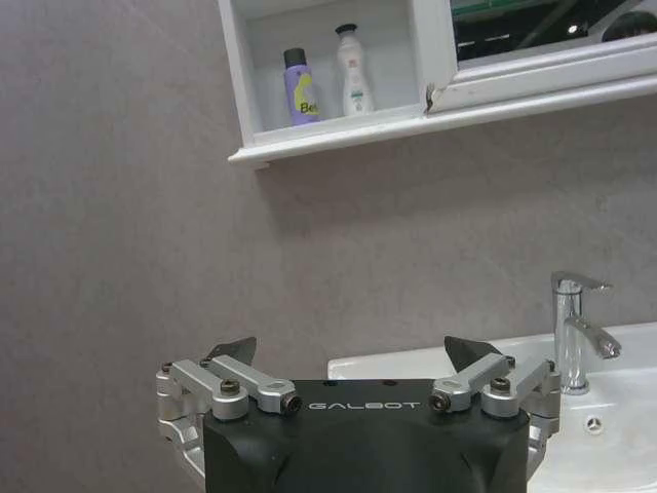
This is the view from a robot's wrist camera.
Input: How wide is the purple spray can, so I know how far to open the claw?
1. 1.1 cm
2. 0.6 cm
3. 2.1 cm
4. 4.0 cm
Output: 4
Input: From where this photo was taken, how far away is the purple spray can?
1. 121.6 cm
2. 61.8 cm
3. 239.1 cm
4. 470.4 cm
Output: 2
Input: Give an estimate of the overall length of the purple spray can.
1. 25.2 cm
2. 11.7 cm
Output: 2
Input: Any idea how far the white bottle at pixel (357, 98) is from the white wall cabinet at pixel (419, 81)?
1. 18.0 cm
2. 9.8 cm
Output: 2
